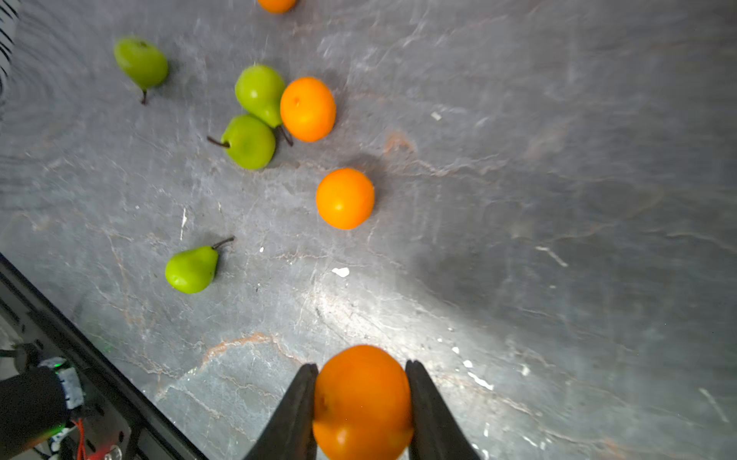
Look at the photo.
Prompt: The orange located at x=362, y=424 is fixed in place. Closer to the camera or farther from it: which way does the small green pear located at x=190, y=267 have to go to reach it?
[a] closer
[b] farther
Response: [a] closer

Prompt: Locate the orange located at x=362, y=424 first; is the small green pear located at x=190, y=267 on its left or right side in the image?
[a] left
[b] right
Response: [a] left

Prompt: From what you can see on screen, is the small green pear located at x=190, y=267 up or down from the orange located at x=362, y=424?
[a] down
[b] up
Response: [b] up

